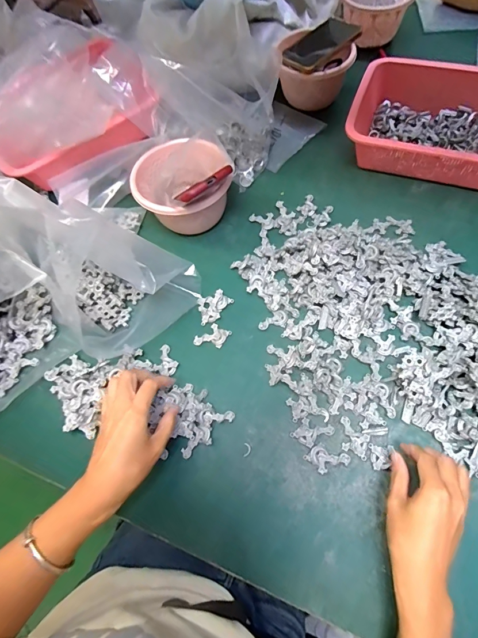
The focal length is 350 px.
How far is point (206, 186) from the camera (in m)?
0.45
